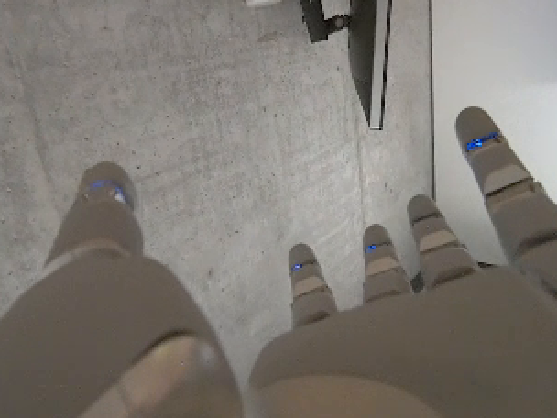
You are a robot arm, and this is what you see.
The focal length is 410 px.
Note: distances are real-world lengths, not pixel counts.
**How far do you reckon the spot at x=411, y=61 is from the spot at x=422, y=6? Roughly is fine.**
1 ft

**Looking at this photo, what's the depth of the spot at x=250, y=230? Roughly is fine.**
4 ft

**please estimate depth for the spot at x=411, y=61
Roughly is fine.**
7 ft

